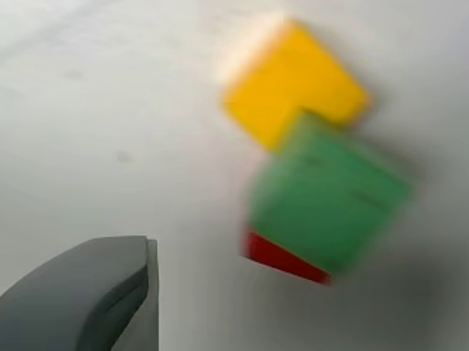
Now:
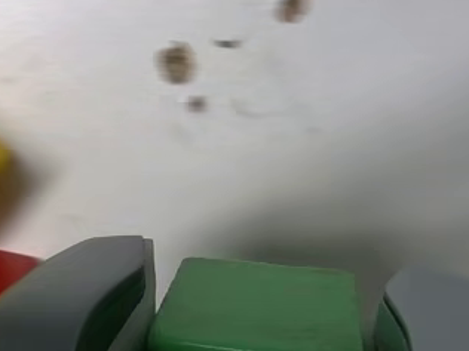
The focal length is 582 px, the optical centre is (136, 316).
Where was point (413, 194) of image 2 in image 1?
out of view
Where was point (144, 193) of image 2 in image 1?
[461, 120]
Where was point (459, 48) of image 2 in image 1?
out of view
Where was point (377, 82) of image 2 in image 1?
out of view
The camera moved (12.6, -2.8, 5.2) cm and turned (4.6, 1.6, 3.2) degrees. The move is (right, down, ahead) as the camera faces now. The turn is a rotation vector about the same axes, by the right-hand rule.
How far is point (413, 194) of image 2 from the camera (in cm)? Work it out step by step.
Same point in image 1: out of view, so can't triangulate
Depth ≈ 19.6 cm
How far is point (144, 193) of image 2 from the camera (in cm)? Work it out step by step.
Same point in image 1: (461, 120)
Lens distortion: small
Without the rotation = (461, 120) rotated by (-4.6, -1.6, -3.2) degrees = (423, 157)
Disparity in x = 423 - 144 = 279 px
Pixels from centre = 423 - 136 = 287 px
Depth = (focal length × move right - pixels from centre × move ahead) / disparity = (582 × 12.6 - 287 × 5.2) / 279 = (7333.2 - 1492.4) / 279 = 5840.8 / 279 = 20.9 cm
